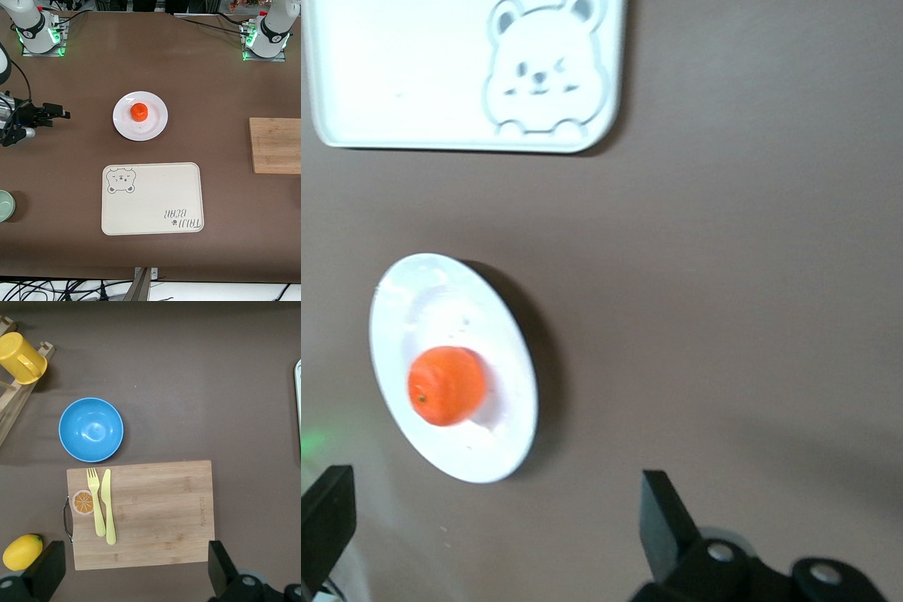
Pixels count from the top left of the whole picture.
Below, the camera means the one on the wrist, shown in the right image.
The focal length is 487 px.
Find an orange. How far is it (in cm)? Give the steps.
Position in the image: (446, 385)
Edge pixels: (408, 386), (488, 386)
Apparent size = 488 − 408 = 80 px
Physical size ≈ 7.4 cm
Depth = focal length × physical size ÷ apparent size = 487 × 7.4 ÷ 80 = 45.0 cm
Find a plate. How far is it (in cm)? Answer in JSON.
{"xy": [506, 433], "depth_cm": 44.7}
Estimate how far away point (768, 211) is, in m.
0.29
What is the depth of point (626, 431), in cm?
38.8
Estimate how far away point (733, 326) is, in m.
0.32
